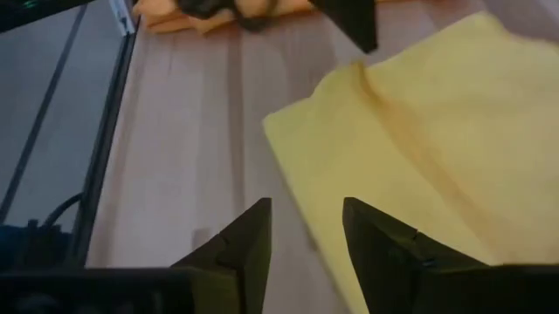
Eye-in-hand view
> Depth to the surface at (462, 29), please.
235 millimetres
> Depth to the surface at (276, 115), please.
247 millimetres
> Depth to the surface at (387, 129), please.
214 millimetres
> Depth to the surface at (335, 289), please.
177 millimetres
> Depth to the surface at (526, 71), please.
205 millimetres
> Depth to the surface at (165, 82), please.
304 millimetres
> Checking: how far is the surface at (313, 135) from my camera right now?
228 millimetres
